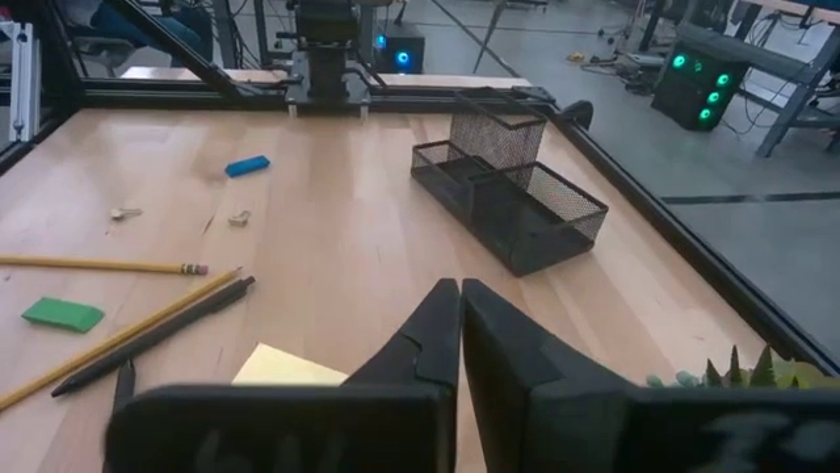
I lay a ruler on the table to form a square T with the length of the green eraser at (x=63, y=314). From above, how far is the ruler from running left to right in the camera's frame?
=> 83°
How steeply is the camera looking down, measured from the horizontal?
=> 38°
